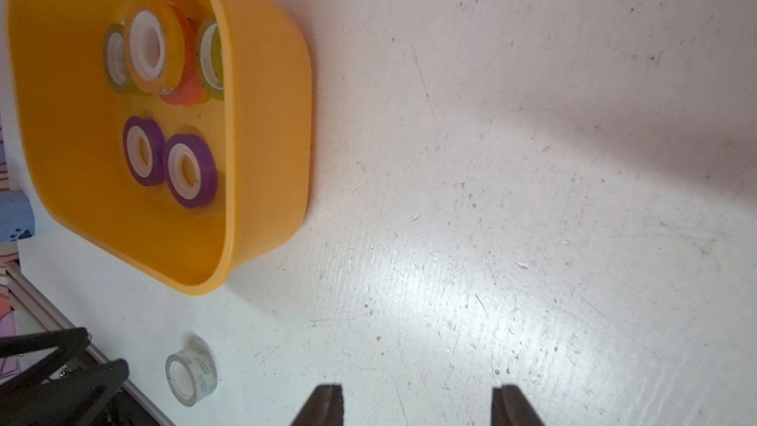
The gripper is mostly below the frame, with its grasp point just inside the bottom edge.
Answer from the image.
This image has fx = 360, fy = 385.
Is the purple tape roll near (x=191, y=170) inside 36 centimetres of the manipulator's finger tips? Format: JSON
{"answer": true}
